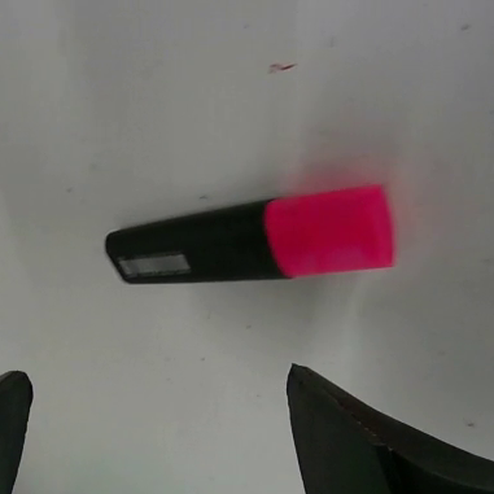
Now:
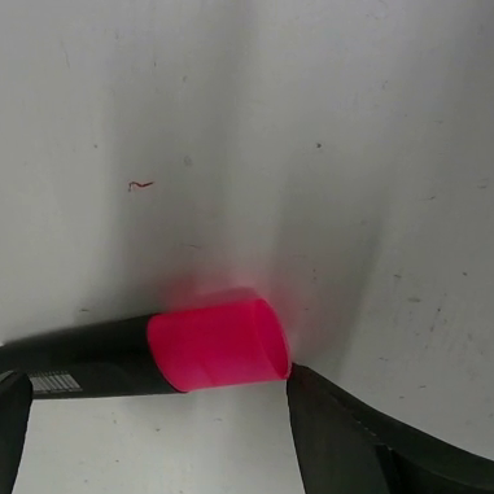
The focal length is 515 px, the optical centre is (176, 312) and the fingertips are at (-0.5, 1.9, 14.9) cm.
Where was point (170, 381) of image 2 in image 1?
[279, 266]
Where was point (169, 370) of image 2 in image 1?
[280, 255]
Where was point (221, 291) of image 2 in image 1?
[343, 180]
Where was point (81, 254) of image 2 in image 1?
[211, 139]
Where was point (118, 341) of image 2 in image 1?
[235, 224]
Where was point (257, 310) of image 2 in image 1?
[375, 198]
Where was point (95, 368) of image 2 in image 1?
[208, 250]
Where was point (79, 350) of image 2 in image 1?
[196, 231]
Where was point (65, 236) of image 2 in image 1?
[200, 120]
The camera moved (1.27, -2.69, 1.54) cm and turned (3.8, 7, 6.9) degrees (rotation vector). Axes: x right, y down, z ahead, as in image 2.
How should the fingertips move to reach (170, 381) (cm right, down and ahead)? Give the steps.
In image 1: (279, 266)
Lens distortion: small
With the camera's turn undone = (279, 266) rotated by (-3.8, -7, -6.9) degrees = (211, 293)
Parallax in y = 293 − 381 = -88 px
Pixels from centre = 293 − 312 = -19 px
Depth = (focal length × move down − pixels from centre × move ahead) / parallax = (515 × (-2.69) − (-19) × 1.54) / (-88) = (-1385.35 − (-29.26)) / (-88) = -1356.09 / (-88) = 15.4 cm
Right of the camera = (x − centre x) × depth / focal length = (170 − 176) × 15.4 / 515 = -0.2 cm
Down from the camera = (y − centre y) × depth / focal length = (381 − 312) × 15.4 / 515 = 2.1 cm
Offset = (right, down, depth) − fingertips = (-0.2, 2.1, 15.4) − (-0.5, 1.9, 14.9) = (0.3, 0.2, 0.5) cm
Would the fingertips close on that exact spot? yes
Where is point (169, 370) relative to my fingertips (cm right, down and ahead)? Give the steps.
In image 1: (280, 255)
Lens distortion: small
With the camera's turn undone = (280, 255) rotated by (-3.8, -7, -6.9) degrees = (210, 282)
Parallax in y = 282 − 370 = -88 px
Pixels from centre = 282 − 312 = -30 px
Depth = (focal length × move down − pixels from centre × move ahead) / parallax = (515 × (-2.69) − (-30) × 1.54) / (-88) = (-1385.35 − (-46.2)) / (-88) = -1339.15 / (-88) = 15.2 cm
Right of the camera = (x − centre x) × depth / focal length = (169 − 176) × 15.2 / 515 = -0.2 cm
Down from the camera = (y − centre y) × depth / focal length = (370 − 312) × 15.2 / 515 = 1.7 cm
Offset = (right, down, depth) − fingertips = (-0.2, 1.7, 15.2) − (-0.5, 1.9, 14.9) = (0.3, -0.2, 0.3) cm
Would the fingertips close on that exact spot? yes
